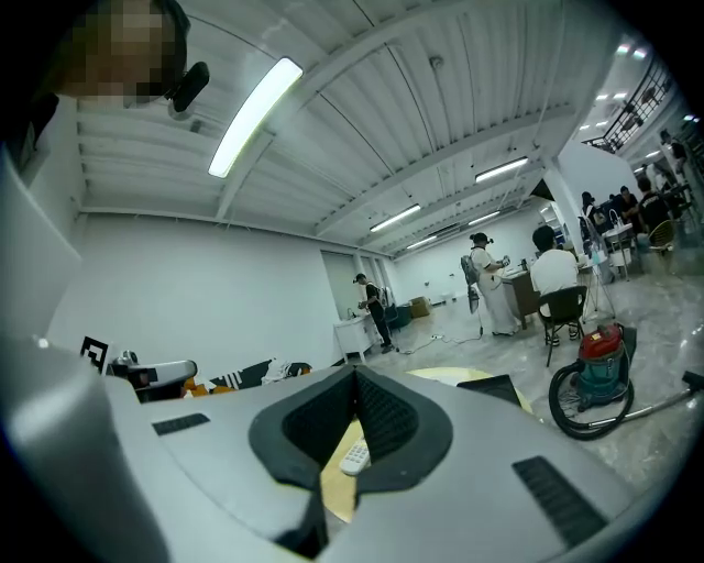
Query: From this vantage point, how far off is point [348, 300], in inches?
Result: 158.3 inches
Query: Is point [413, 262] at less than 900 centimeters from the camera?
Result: yes
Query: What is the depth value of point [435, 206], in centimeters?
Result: 365.9 centimeters
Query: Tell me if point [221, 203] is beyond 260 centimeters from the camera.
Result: no
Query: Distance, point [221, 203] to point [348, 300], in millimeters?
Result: 3156 millimeters
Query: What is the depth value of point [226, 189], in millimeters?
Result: 1550 millimeters
